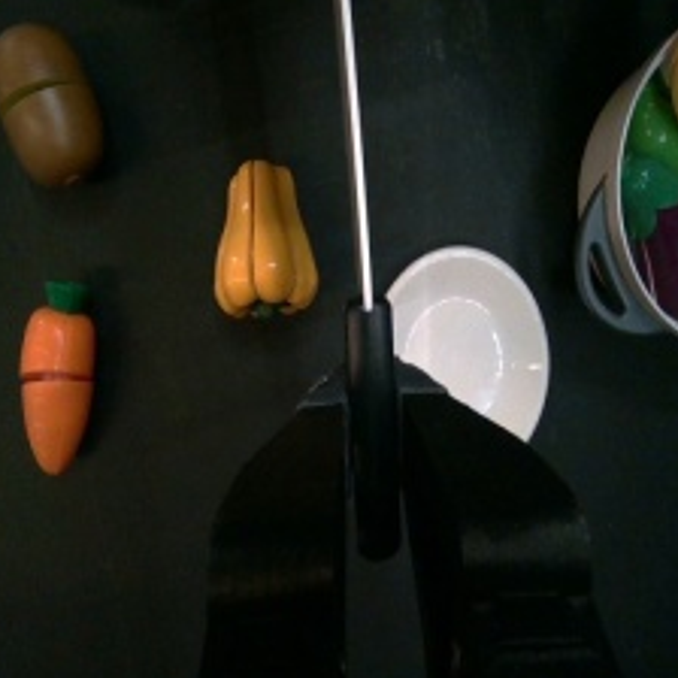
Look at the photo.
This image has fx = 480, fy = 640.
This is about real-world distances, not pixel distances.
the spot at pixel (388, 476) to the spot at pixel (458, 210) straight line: 20 cm
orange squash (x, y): (264, 237)
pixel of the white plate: (467, 337)
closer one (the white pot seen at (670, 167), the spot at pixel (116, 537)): The white pot seen at (670, 167)
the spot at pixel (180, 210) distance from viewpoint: 28 cm
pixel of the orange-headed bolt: No orange-headed bolt in view
